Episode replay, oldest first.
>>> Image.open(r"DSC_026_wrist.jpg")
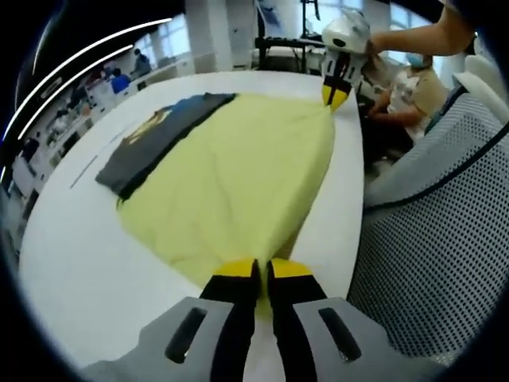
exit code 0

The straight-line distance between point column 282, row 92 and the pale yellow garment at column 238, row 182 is 303 millimeters.
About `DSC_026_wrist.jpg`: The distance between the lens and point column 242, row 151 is 216 millimeters.
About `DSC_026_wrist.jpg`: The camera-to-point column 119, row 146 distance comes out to 274 millimeters.
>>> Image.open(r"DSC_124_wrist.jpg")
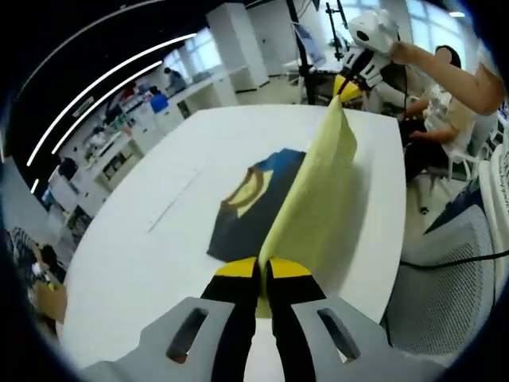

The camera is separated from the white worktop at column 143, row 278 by 308 millimeters.
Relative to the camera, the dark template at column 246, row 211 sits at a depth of 363 millimeters.
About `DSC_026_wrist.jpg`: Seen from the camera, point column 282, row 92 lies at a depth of 364 millimeters.
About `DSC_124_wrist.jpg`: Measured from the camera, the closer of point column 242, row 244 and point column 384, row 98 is point column 242, row 244.
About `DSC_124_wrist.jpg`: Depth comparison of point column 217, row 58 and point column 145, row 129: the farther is point column 217, row 58.
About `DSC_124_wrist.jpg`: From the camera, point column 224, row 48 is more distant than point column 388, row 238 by 2735 millimeters.
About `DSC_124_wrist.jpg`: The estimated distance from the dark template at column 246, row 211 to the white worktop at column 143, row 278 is 332 millimeters.
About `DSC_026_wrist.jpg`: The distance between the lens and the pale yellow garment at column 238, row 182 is 181 millimeters.
